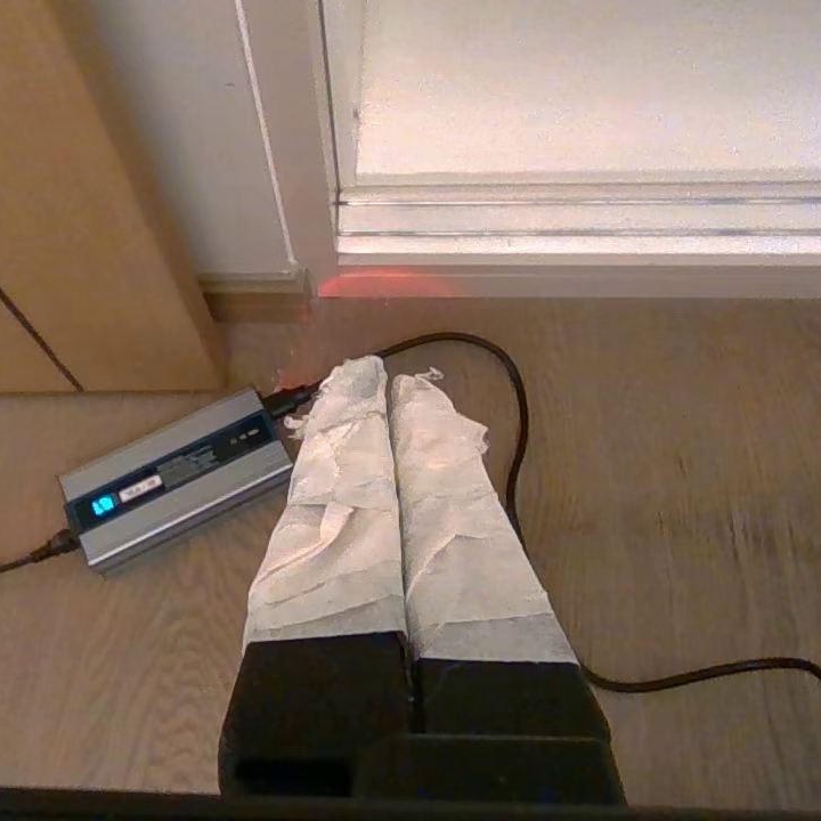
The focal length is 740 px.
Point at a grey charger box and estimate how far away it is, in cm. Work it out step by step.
Pixel: (209, 463)
Edge pixels: (73, 531), (276, 434)
Span in pixels = √((276 − 73)² + (531 − 434)²) = 225 px
Actual span ≈ 22.3 cm
Distance = focal length × actual span ÷ span in pixels = 740 × 22.3 ÷ 225 = 73.3 cm
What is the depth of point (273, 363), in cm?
85.7
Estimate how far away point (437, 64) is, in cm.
90.9
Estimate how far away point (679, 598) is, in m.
0.70
